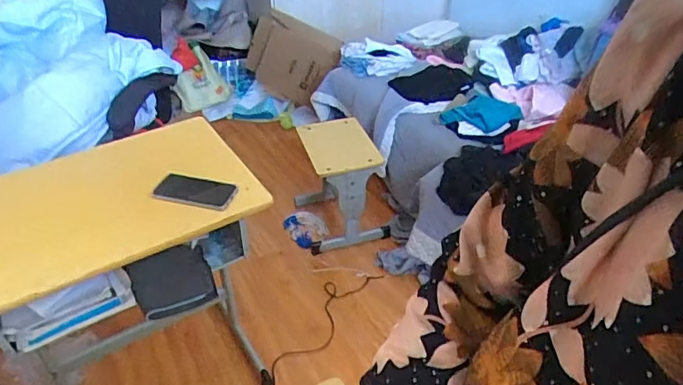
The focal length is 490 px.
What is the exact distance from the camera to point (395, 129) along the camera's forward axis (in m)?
1.900

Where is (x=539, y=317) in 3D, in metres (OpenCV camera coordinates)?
(0.108, 0.068, 0.270)

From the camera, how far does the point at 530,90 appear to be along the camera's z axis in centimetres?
192.9

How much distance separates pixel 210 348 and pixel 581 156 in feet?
4.889

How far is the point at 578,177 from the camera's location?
0.890 feet

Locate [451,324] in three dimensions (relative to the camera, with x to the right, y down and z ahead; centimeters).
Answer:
(7.9, 9.5, 35.7)

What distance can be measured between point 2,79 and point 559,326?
1746 millimetres

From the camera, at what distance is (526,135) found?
1.608 metres

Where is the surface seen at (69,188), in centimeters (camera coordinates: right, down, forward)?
(-60.4, -0.8, 109.8)

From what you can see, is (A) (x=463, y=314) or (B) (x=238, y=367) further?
(B) (x=238, y=367)

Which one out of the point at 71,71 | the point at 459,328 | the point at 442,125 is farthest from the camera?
the point at 442,125

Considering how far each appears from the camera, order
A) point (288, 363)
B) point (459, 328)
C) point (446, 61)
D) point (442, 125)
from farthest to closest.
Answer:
point (446, 61) > point (442, 125) > point (288, 363) > point (459, 328)

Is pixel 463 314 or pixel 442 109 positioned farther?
pixel 442 109

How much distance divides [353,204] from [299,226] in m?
0.301

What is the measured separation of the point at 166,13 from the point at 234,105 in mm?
564

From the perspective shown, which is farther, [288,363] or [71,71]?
[288,363]

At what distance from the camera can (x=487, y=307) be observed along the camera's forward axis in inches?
13.90

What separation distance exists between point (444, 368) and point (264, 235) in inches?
64.69

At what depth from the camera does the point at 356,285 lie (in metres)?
1.771

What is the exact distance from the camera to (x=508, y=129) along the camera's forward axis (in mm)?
1766

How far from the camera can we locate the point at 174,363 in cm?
152.8

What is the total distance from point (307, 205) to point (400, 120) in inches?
21.02

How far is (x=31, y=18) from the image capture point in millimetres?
1458
